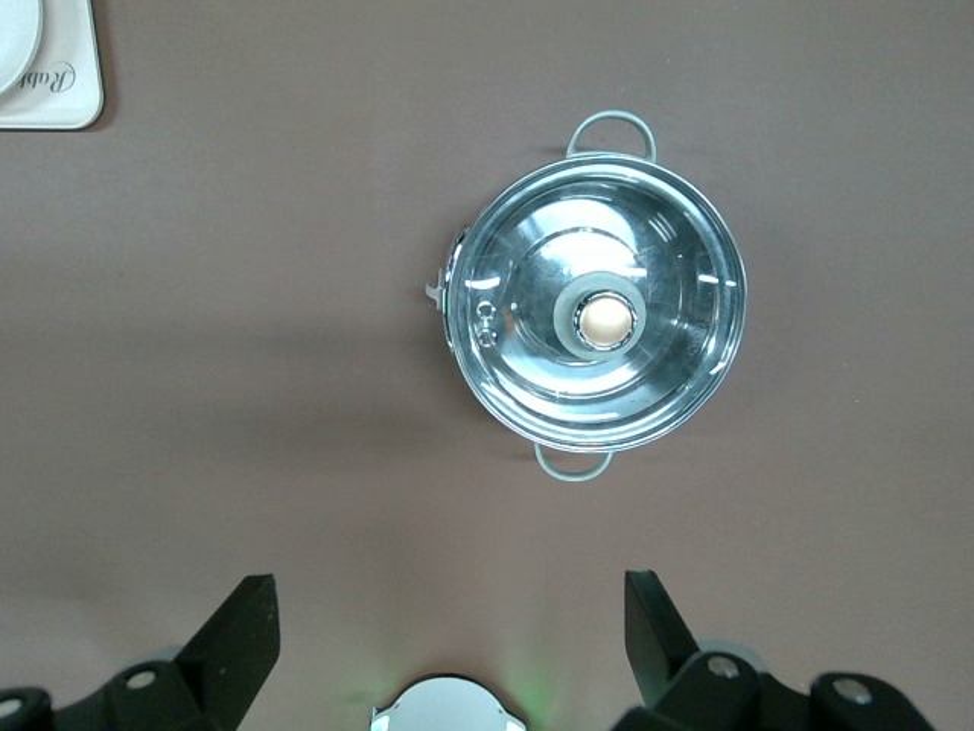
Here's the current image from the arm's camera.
What's the actual width across the pot? Answer: 0.239 m
Could you estimate how far the pot is from the camera? Answer: 0.427 m
